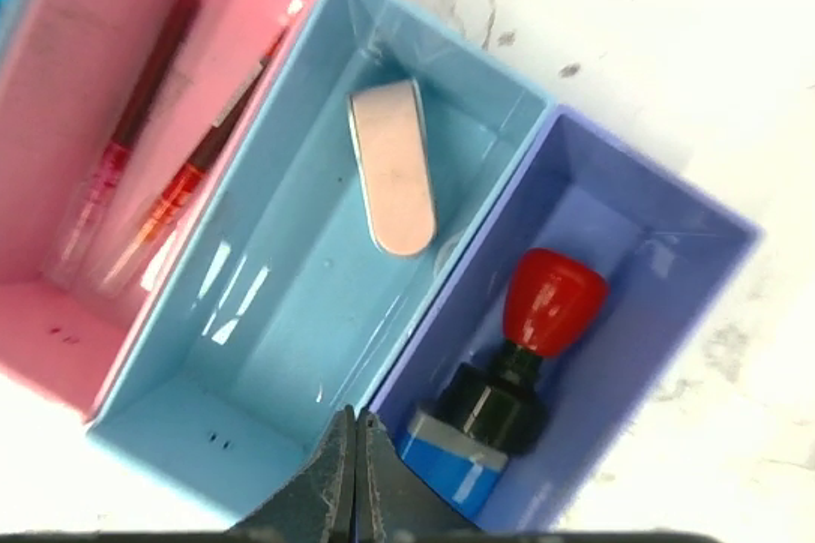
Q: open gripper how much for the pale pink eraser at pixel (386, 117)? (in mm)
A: 23mm
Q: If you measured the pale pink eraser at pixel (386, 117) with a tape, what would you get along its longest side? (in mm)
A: 61mm
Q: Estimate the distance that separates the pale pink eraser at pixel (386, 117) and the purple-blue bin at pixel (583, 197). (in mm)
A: 91mm
